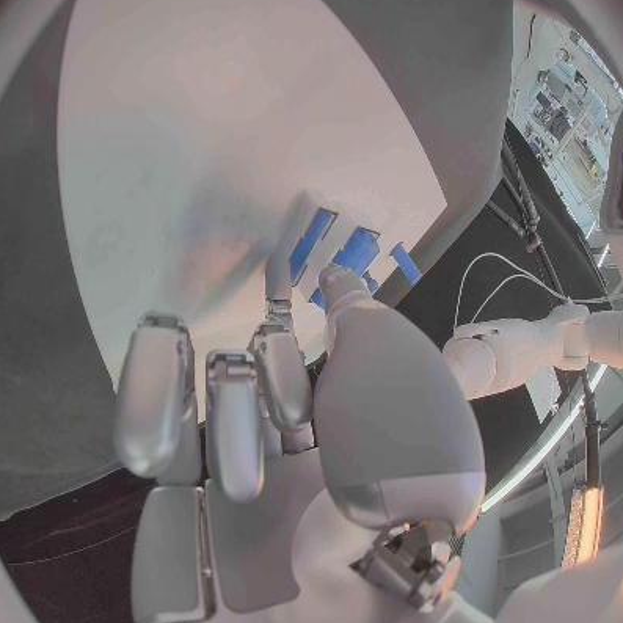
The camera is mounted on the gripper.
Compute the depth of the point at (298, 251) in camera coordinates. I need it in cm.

Approx. 12.9cm.

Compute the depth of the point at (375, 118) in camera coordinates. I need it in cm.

Approx. 9.8cm.

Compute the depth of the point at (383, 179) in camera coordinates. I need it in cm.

Approx. 14.5cm.

